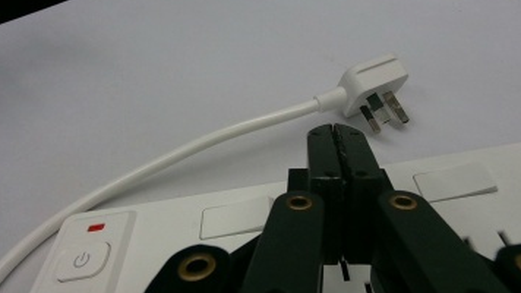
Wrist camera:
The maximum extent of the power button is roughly 0.7 in.
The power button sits 4.7 in from the camera.
